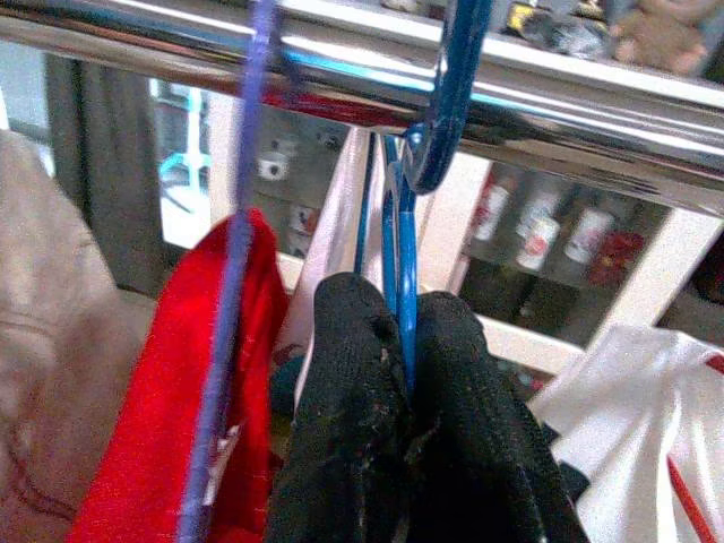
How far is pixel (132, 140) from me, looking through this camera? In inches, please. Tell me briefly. The camera sees pixel (132, 140) at a depth of 42.7 inches.
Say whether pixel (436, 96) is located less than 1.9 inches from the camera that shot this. No
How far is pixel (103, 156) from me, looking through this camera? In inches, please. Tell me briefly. Looking through the camera, pixel (103, 156) is about 40.5 inches away.
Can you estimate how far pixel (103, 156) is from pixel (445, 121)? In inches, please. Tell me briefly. The distance from pixel (445, 121) to pixel (103, 156) is 45.6 inches.
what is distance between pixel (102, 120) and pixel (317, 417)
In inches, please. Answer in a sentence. The real-world distance between pixel (102, 120) and pixel (317, 417) is approximately 44.8 inches.
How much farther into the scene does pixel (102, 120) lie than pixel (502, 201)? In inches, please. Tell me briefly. The extra depth of pixel (102, 120) over pixel (502, 201) is 7.8 inches.
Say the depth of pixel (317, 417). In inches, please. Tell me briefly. The picture puts pixel (317, 417) at a depth of 2.4 inches.
